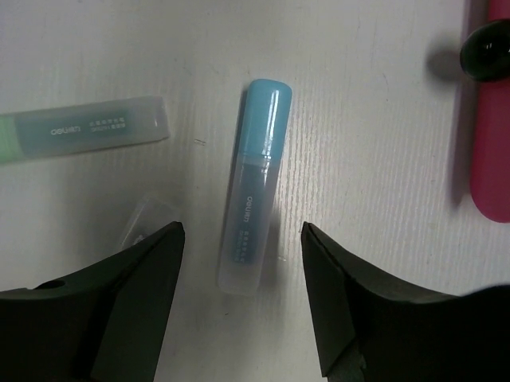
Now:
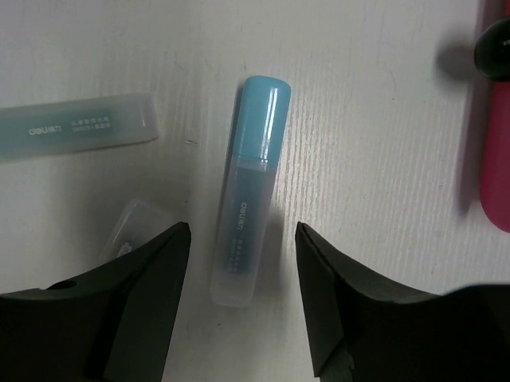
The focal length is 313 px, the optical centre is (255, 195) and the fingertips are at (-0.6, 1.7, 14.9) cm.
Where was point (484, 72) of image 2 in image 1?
[470, 73]
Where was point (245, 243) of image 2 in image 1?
[251, 234]
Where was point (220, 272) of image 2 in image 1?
[227, 262]
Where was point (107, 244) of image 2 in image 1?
[121, 237]
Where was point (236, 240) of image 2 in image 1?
[243, 232]
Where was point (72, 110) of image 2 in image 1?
[90, 111]
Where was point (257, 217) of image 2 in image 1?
[262, 211]
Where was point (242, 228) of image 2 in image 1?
[248, 220]
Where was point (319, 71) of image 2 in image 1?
[318, 74]
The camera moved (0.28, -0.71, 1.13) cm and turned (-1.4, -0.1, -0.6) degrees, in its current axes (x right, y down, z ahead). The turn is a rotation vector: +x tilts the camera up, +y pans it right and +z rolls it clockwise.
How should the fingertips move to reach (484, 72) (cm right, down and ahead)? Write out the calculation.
In image 1: (470, 73)
Lens distortion: small
With the camera's turn undone = (470, 73) rotated by (1.4, 0.1, 0.6) degrees = (474, 66)
Disparity in x = 474 − 484 = -10 px
Pixels from centre = 474 − 255 = 219 px
Depth = (focal length × move right − pixels from centre × move ahead) ÷ disparity = (313 × 0.28 − 219 × 1.13) ÷ (-10) = (87.64 − 247.47) ÷ (-10) = -159.83 ÷ (-10) = 16.0 cm
Right of the camera ≈ 11.9 cm
Down from the camera ≈ -6.4 cm
From the fingertips = (right, down, depth) − fingertips = (11.9, -6.4, 16.0) − (-0.6, 1.7, 14.9) = (12.5, -8.1, 1.1) cm
Between the fingers? no
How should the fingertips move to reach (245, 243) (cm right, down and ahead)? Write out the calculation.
In image 1: (251, 234)
Lens distortion: small
With the camera's turn undone = (251, 234) rotated by (1.4, 0.1, 0.6) degrees = (251, 226)
Disparity in y = 226 − 243 = -17 px
Pixels from centre = 226 − 195 = 31 px
Depth = (focal length × move down − pixels from centre × move ahead) ÷ disparity = (313 × (-0.71) − 31 × 1.13) ÷ (-17) = (-222.23 − 35.03) ÷ (-17) = -257.26 ÷ (-17) = 15.1 cm
Right of the camera = (x − centre x) × depth ÷ focal length = (245 − 255) × 15.1 ÷ 313 = -0.5 cm
Down from the camera = (y − centre y) × depth ÷ focal length = (243 − 195) × 15.1 ÷ 313 = 2.3 cm
From the fingertips = (right, down, depth) − fingertips = (-0.5, 2.3, 15.1) − (-0.6, 1.7, 14.9) = (0.1, 0.6, 0.2) cm
Between the fingers? yes
